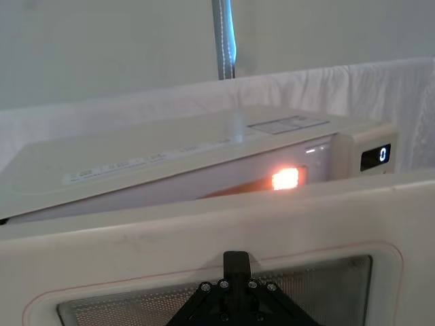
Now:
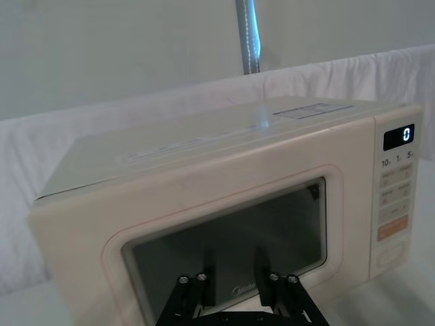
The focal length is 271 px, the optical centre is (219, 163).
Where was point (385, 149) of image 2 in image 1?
[361, 170]
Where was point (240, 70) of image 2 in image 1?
[215, 74]
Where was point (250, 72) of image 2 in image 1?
[224, 77]
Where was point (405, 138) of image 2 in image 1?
[381, 159]
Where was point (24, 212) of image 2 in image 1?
out of view
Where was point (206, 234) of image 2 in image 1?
hidden
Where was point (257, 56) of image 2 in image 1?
[232, 61]
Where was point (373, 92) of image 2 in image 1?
[346, 103]
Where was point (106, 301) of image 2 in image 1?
out of view
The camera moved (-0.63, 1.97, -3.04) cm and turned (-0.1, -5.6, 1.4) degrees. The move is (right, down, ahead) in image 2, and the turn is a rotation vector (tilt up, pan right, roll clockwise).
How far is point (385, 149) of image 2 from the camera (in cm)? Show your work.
Match in image 1: (361, 170)
Lens distortion: small
With the camera's turn undone = (361, 170) rotated by (0.1, 5.6, -1.4) degrees = (397, 166)
Disparity in y = 166 - 149 = 17 px
Pixels from centre = 166 - 163 = 3 px
Depth = (focal length * move down - pixels from centre * move ahead) / disparity = (271 * 1.97 - 3 * (-3.04)) / 17 = (533.87 - (-9.12)) / 17 = 542.99 / 17 = 31.9 cm
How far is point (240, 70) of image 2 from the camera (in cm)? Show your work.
Match in image 1: (215, 74)
Lens distortion: small
With the camera's turn undone = (215, 74) rotated by (0.1, 5.6, -1.4) degrees = (239, 73)
Disparity in y = 73 - 70 = 3 px, too small to triangulate
Depth: about 86.6 cm
